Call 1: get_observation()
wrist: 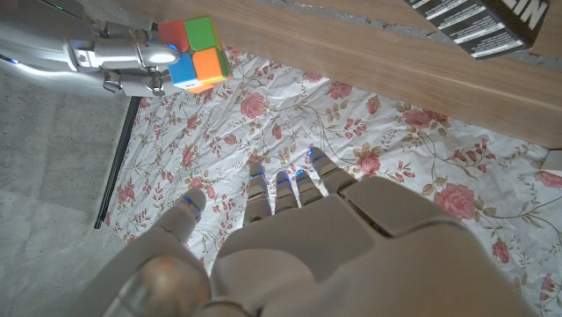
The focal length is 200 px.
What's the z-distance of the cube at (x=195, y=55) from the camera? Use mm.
180
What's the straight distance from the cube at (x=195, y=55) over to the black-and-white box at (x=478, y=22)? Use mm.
253
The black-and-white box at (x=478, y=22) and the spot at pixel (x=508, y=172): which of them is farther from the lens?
spot at pixel (x=508, y=172)
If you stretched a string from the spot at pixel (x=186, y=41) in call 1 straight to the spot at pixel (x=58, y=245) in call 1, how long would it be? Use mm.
1160
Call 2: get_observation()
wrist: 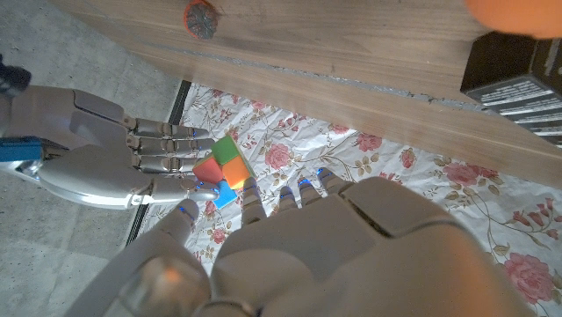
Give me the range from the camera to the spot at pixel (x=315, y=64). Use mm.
299
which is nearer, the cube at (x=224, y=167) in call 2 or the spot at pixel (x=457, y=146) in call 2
cube at (x=224, y=167) in call 2
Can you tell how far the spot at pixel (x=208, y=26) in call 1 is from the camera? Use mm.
175
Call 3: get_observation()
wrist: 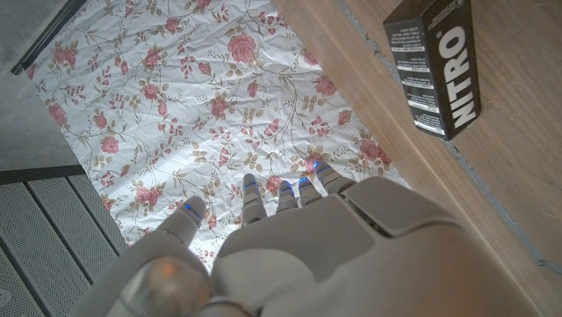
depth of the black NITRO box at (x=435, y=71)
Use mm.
168
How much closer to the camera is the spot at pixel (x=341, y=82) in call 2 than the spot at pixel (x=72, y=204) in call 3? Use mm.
944
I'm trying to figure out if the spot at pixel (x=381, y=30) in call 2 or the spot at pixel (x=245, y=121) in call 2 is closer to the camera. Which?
spot at pixel (x=381, y=30) in call 2
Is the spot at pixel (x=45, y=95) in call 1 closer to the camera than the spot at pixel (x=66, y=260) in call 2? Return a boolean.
True
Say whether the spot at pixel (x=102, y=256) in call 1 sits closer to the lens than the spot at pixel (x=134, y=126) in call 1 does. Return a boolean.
False
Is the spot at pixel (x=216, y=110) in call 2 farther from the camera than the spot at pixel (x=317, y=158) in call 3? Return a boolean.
True
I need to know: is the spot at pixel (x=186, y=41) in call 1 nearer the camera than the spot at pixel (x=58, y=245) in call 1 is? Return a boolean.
True
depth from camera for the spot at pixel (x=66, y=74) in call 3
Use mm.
716
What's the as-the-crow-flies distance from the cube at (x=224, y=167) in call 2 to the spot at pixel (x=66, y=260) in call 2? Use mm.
985
